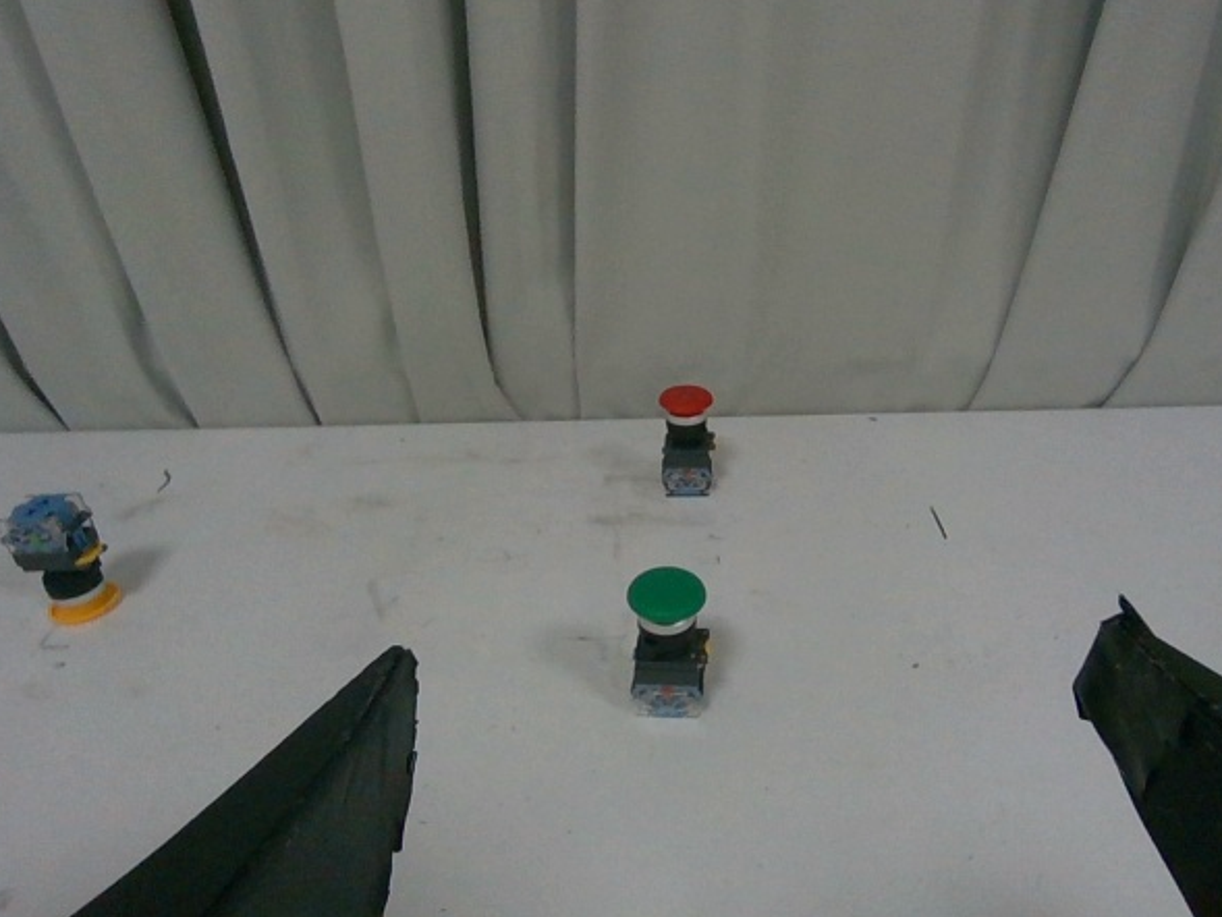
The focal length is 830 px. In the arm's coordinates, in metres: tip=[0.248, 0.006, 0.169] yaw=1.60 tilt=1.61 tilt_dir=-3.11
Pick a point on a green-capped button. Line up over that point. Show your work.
Green-capped button: pixel (669, 669)
Where the gripper would land: below the image
Gap right in the image: about -0.008 m
Gap up in the image: about 0.235 m
Image right, in the arm's axes = (cos(yaw), sin(yaw)) = (cos(1.60), sin(1.60)) = (-0.029, 1.000)
Image up, in the arm's axes = (-sin(yaw), cos(yaw)) = (-1.000, -0.029)
Move = gap right * image right + gap up * image up = -0.008 * (-0.029, 1.000) + 0.235 * (-1.000, -0.029) = (-0.235, -0.015) m
Target = tip + move = (0.248, 0.006) + (-0.235, -0.015) = (0.013, -0.009) m
Distance to move = sqrt((-0.235)^2 + (-0.015)^2) = 0.235 m
Lined up before moving (within 0.02 m)? 0.235 >= 0.02, so no
